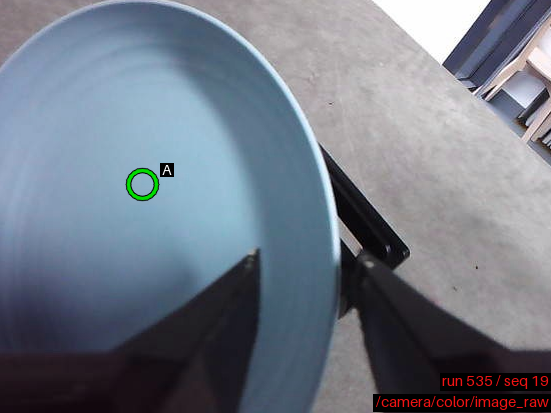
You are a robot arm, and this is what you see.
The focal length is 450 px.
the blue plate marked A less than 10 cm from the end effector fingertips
Yes
